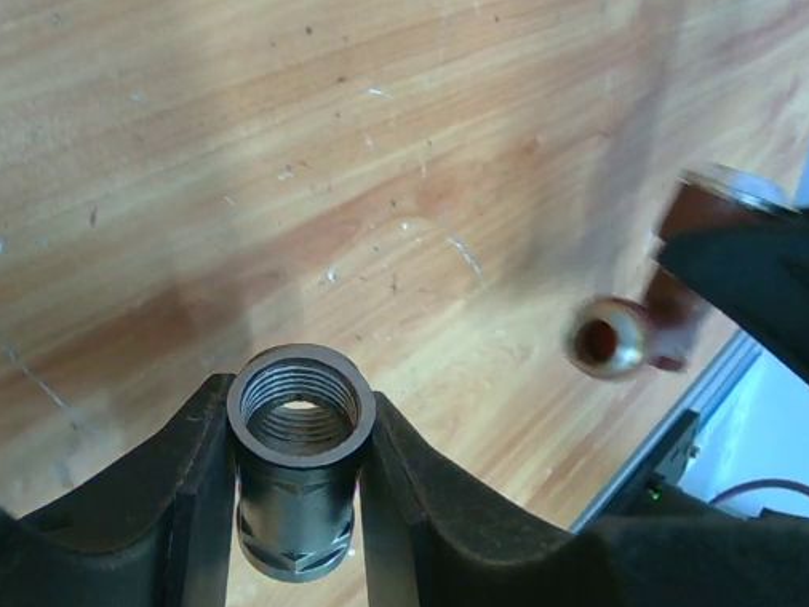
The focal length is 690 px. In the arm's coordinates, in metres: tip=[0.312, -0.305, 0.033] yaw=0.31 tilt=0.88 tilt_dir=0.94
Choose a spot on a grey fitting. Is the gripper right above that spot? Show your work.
Grey fitting: pixel (302, 401)
Spot straight below the gripper: (237, 364)
Offset right in the picture ≈ -0.008 m (as if seen from straight overhead; perspective puts the point's pixel right of the landing spot)
Offset up in the picture ≈ 0.006 m (as if seen from straight overhead; perspective puts the point's pixel below the landing spot)
Picture right, in the arm's axes = (cos(yaw), sin(yaw)) = (cos(0.31), sin(0.31)) = (0.952, 0.305)
Picture up, in the arm's axes = (-sin(yaw), cos(yaw)) = (-0.305, 0.952)
Move = offset right · picture right + offset up · picture up = -0.008 · (0.952, 0.305) + 0.006 · (-0.305, 0.952) = (-0.009, 0.003) m
Goal = tip + move = (0.312, -0.305) + (-0.009, 0.003) = (0.303, -0.302) m
Distance to move = √((-0.009)² + 0.003²) = 0.009 m
Lined up (within 0.02 m)? 0.009 < 0.02, so yes
